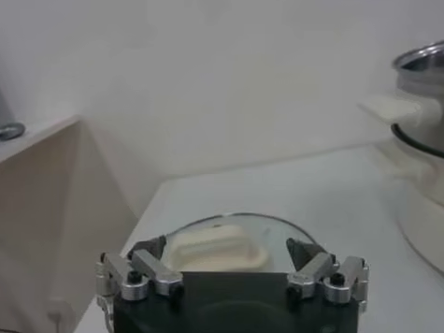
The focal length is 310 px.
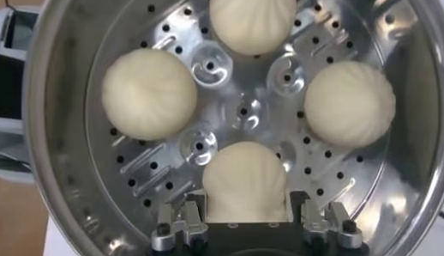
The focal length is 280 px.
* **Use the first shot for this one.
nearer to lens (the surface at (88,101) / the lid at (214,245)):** the lid at (214,245)
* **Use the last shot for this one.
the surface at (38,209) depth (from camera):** 1142mm
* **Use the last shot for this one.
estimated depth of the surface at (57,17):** 194mm
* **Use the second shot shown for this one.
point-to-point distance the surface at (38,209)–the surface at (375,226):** 1279mm
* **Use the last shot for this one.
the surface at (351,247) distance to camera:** 141mm
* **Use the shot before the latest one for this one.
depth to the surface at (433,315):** 302mm
